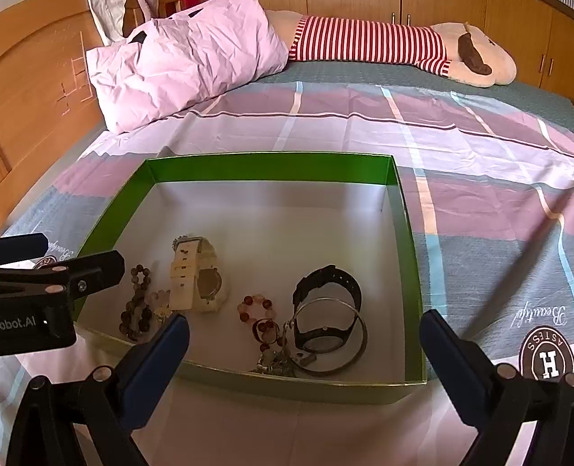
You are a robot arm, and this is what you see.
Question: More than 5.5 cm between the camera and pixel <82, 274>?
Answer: Yes

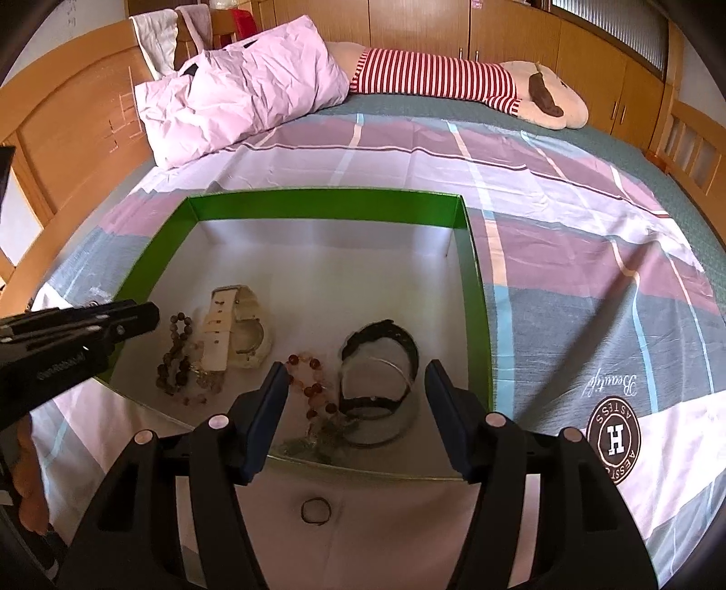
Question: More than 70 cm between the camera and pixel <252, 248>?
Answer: No

